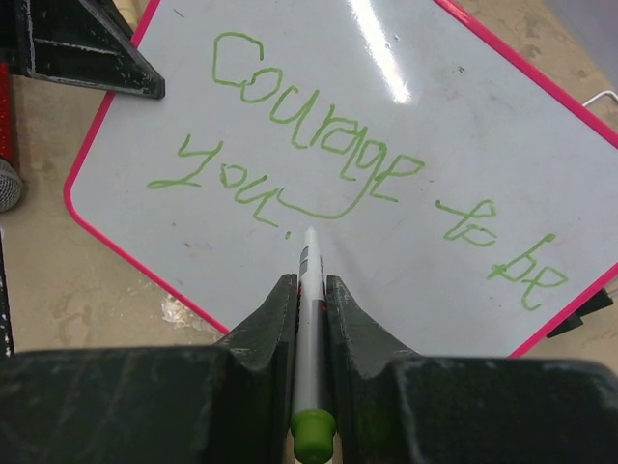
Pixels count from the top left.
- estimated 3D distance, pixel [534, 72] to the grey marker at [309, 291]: 7.8 inches.
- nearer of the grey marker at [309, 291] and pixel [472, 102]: The grey marker at [309, 291].
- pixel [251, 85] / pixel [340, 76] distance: 2.4 inches.
